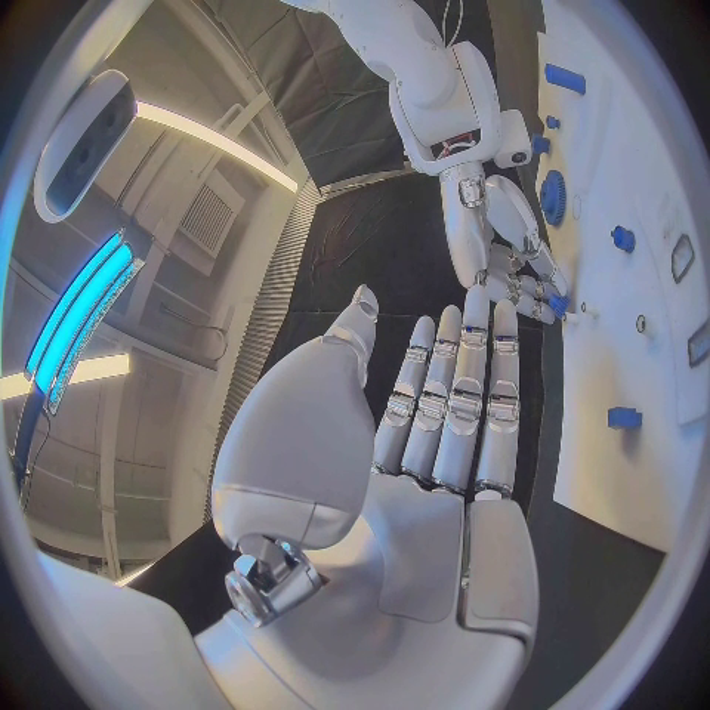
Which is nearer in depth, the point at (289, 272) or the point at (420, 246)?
the point at (420, 246)
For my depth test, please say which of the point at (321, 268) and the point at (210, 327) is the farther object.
the point at (210, 327)
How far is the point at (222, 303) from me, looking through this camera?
169 centimeters
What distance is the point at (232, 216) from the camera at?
176 centimeters
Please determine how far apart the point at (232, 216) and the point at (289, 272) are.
120 centimeters
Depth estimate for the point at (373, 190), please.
112 centimeters
